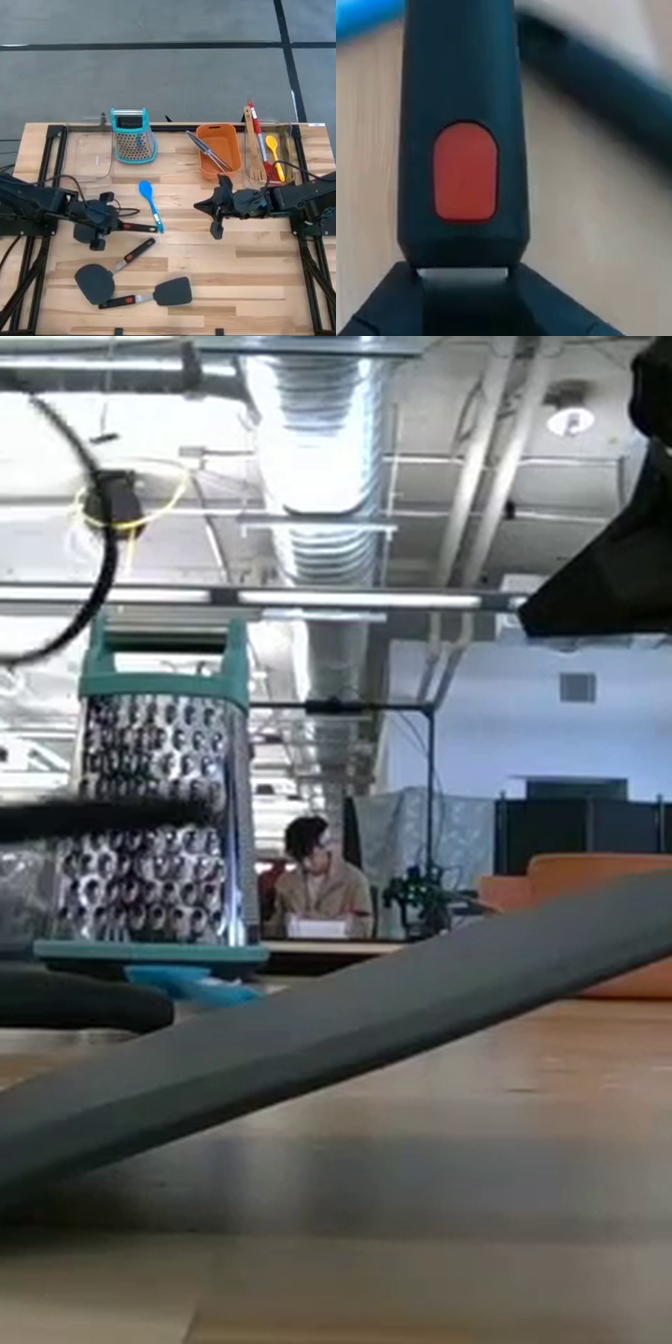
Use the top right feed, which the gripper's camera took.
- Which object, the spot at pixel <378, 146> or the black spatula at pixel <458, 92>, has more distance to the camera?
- The spot at pixel <378, 146>
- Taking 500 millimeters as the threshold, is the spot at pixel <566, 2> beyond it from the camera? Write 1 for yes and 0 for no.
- 0
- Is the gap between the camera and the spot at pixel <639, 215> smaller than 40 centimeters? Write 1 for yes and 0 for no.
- 1
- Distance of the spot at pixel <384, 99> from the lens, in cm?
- 18.2 centimeters
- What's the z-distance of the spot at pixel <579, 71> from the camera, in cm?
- 17.3 centimeters
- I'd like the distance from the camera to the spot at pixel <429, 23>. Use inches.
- 4.0 inches
